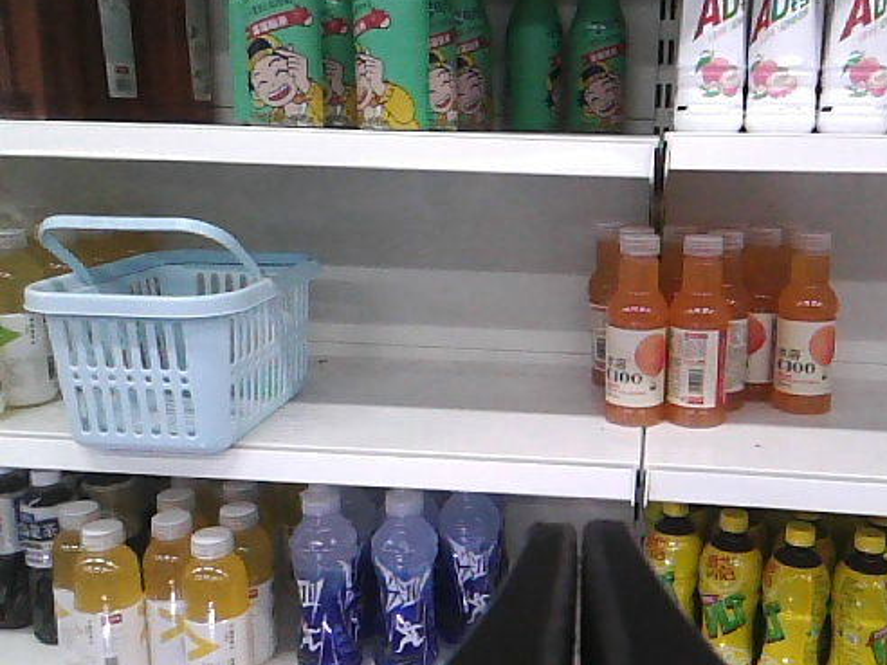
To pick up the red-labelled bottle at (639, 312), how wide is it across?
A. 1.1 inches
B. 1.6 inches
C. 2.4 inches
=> C.
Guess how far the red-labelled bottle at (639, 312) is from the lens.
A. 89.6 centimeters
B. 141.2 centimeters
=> A.
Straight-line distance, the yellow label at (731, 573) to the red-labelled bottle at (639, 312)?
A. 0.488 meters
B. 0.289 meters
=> B.
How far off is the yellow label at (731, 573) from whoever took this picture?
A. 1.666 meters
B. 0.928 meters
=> B.
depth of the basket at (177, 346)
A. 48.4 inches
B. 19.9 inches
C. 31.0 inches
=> C.
